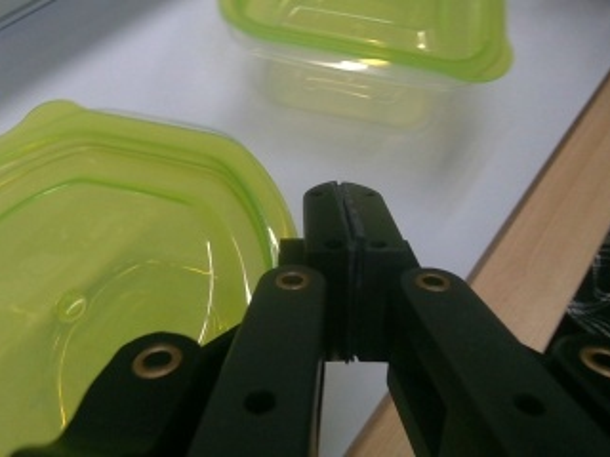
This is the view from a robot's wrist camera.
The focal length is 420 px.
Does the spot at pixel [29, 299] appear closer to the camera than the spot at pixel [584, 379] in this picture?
No
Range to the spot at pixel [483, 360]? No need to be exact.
2 inches or so.
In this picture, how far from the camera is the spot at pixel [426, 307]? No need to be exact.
Somewhere near 3 inches.
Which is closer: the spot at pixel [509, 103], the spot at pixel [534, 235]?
That would be the spot at pixel [534, 235].
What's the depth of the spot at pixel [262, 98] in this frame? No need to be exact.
Roughly 8 inches.
